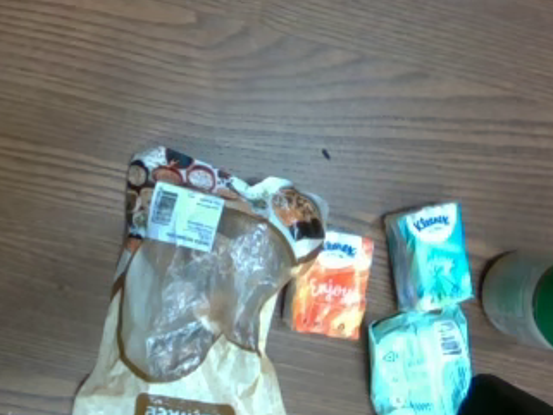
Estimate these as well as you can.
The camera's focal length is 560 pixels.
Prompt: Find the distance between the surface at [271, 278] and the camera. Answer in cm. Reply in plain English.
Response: Looking through the camera, the surface at [271, 278] is about 38.2 centimetres away.

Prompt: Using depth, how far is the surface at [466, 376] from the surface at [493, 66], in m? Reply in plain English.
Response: Taking depth into account, the surface at [466, 376] and the surface at [493, 66] are 0.240 metres apart.

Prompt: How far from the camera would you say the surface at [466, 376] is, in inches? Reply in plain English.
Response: The distance between the lens and the surface at [466, 376] is 17.1 inches.

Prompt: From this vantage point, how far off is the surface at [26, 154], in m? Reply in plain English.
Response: The surface at [26, 154] sits 0.379 metres from the camera.

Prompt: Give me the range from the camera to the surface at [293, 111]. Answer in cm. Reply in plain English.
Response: The surface at [293, 111] sits 42.9 centimetres from the camera.

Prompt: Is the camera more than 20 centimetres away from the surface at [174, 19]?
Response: Yes

